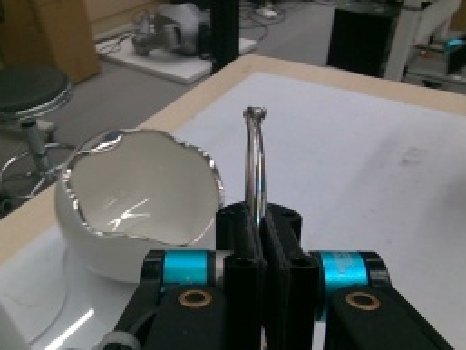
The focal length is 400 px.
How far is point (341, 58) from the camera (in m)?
2.233
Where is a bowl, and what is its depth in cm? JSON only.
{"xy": [140, 185], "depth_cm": 36.5}
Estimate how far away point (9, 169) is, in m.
1.591
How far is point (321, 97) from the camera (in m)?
0.621
